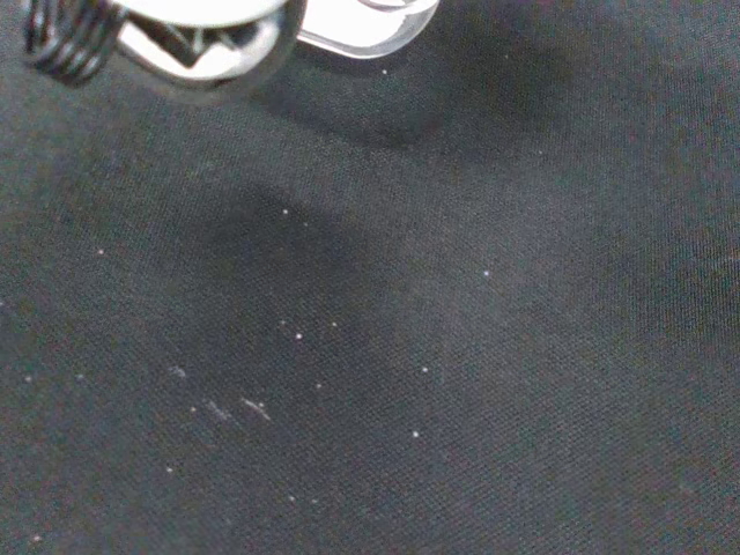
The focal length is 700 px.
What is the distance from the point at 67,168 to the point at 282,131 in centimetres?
4.2

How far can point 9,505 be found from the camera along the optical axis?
0.364 ft

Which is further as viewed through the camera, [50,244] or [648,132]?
[648,132]

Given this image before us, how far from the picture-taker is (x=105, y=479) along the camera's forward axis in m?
0.114

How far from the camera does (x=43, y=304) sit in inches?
4.92

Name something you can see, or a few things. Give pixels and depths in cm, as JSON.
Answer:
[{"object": "weighing funnel", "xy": [363, 29], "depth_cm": 15.3}]

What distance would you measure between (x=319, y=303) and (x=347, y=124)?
0.042 metres

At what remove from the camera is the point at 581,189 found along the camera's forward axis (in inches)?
5.90

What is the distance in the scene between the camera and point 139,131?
142 mm

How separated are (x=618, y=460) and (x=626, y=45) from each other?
0.099 metres

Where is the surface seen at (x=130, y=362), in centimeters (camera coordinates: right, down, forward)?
(-4.2, 1.5, 12.3)

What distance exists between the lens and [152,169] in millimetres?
139

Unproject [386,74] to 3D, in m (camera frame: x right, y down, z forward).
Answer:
(0.003, -0.045, 0.156)

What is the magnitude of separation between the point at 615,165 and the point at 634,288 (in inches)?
1.15

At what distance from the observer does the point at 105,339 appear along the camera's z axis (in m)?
0.124

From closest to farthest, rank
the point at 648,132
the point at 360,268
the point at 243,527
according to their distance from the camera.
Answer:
the point at 243,527, the point at 360,268, the point at 648,132

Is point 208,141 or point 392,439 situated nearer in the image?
point 392,439

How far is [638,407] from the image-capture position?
0.131 m
